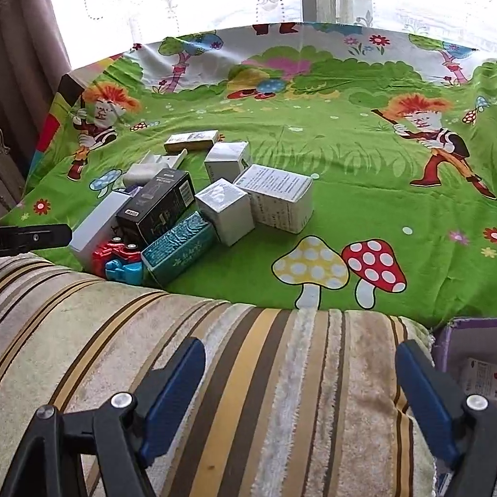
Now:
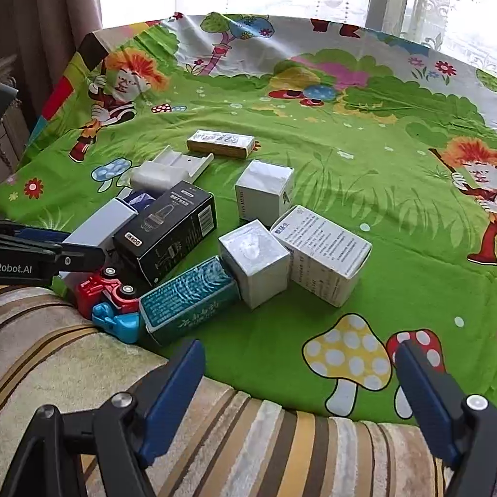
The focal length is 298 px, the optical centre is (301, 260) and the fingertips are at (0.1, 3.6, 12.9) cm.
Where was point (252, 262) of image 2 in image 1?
[220, 204]
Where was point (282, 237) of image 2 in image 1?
[242, 186]
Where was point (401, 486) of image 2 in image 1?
[355, 340]
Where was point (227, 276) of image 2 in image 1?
[205, 222]
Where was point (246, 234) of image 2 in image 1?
[214, 188]
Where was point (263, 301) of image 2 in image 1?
[237, 240]
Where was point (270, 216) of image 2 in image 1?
[233, 176]
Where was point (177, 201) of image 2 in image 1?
[162, 181]
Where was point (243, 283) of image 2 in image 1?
[216, 222]
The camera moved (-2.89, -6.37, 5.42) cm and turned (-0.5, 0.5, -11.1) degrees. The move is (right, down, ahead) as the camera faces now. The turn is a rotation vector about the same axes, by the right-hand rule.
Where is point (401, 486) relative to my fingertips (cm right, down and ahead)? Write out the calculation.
In image 1: (355, 340)
Lens distortion: too large to triangulate
Estimated depth ≈ 11.0 cm
Right of the camera ≈ 5.0 cm
Down from the camera ≈ 11.2 cm
From the fingertips = (right, down, depth) − fingertips = (5.0, 11.2, 11.0) − (0.1, 3.6, 12.9) = (4.9, 7.6, -1.9) cm
Would closing now pinch that exact spot? no
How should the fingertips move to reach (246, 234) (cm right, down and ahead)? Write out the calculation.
In image 1: (214, 188)
Lens distortion: too large to triangulate
Estimated depth ≈ 20.0 cm
Right of the camera = (x − centre x) × depth / focal length = (246 − 301) × 20.0 / 298 = -3.7 cm
Down from the camera = (y − centre y) × depth / focal length = (234 − 260) × 20.0 / 298 = -1.7 cm
From the fingertips = (right, down, depth) − fingertips = (-3.7, -1.7, 20.0) − (0.1, 3.6, 12.9) = (-3.8, -5.3, 7.1) cm
Would closing now pinch that exact spot? no
